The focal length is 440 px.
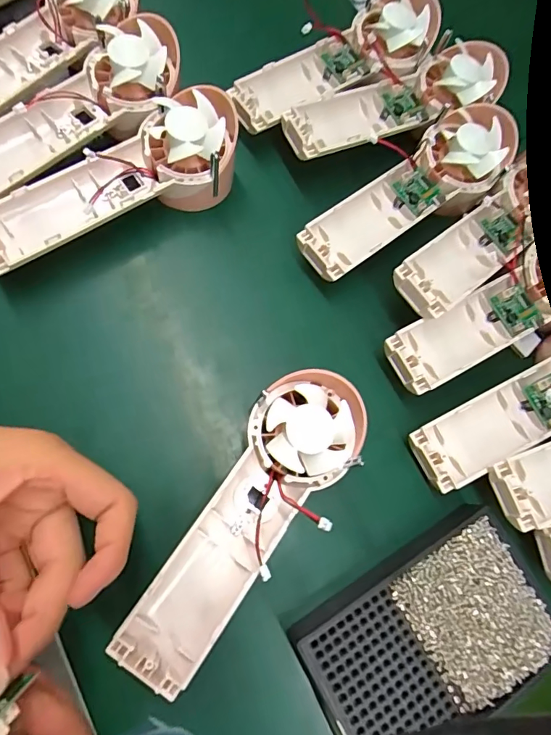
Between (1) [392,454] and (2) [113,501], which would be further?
(1) [392,454]

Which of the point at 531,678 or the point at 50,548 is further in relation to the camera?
the point at 531,678

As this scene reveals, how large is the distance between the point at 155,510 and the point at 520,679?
0.221m

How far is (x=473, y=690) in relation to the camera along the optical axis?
0.239m

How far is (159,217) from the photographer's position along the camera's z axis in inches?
12.36

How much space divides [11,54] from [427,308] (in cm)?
32.3

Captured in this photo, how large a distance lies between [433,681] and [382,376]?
17.8 centimetres

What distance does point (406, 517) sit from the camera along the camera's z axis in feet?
0.901

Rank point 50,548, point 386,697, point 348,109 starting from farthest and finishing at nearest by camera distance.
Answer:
point 348,109
point 386,697
point 50,548

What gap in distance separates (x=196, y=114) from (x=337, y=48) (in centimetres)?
13.9

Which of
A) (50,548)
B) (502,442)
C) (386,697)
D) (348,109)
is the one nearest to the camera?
(50,548)

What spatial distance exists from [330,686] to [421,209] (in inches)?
11.68

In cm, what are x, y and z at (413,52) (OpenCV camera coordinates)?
(10.8, -24.7, 34.5)

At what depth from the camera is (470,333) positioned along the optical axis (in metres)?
0.300

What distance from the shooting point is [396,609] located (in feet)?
0.815

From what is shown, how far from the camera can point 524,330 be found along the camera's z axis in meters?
0.290

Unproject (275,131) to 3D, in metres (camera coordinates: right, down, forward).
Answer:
(0.000, -0.176, 0.327)

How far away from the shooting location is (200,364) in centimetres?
28.6

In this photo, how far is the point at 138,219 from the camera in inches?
12.28

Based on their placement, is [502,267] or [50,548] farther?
[502,267]

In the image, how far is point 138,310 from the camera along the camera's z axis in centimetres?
28.8

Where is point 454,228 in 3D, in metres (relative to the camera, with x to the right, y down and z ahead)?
(0.121, -0.094, 0.298)

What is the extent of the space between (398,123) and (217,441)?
265 mm
